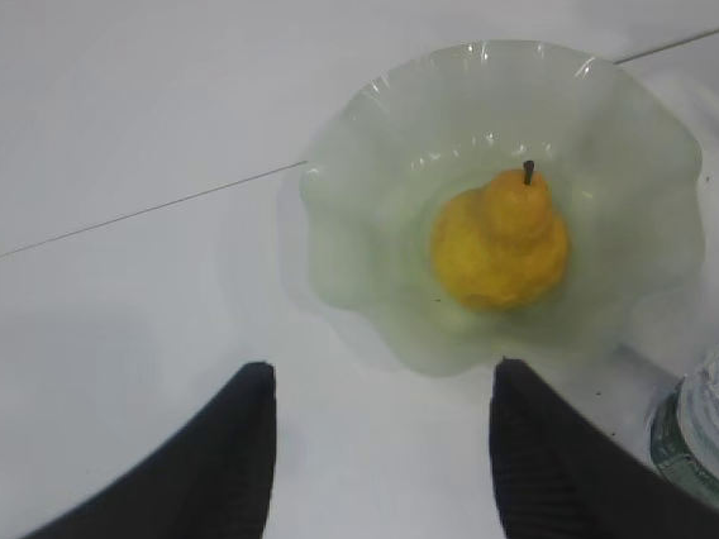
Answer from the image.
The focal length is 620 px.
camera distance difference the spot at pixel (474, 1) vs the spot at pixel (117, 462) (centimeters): 11.5
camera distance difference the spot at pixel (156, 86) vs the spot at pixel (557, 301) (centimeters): 15.7
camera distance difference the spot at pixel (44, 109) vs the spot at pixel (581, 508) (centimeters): 44.6
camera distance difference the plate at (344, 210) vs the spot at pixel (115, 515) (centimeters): 30.7
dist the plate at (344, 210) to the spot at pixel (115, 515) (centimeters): 31.4
